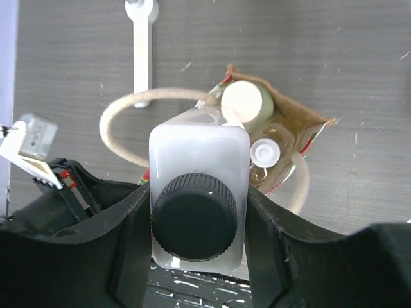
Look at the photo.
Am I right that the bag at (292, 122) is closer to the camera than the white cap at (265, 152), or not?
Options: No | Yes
No
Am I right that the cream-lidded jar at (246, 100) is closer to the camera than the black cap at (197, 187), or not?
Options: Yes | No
No
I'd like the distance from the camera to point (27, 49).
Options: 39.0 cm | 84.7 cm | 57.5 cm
57.5 cm
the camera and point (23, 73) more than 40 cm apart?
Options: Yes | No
Yes
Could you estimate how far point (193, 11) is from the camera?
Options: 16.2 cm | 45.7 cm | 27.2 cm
45.7 cm
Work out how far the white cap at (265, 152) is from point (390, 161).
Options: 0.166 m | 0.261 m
0.261 m
